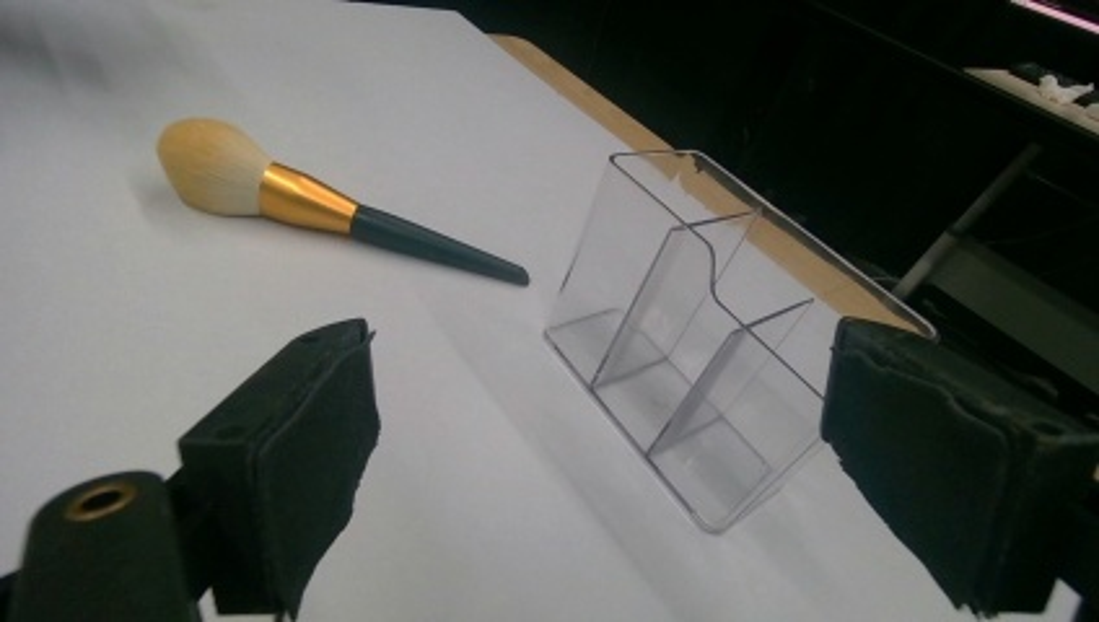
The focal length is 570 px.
If the makeup brush seen at [226, 177] were dragged vertically to the bottom of the photo, would the bottom-right quarter contain it?
no
If arms enter from the left and right edges of the photo and the nearer arm always does the grasp, should the left arm take the makeup brush seen at [226, 177]?
yes
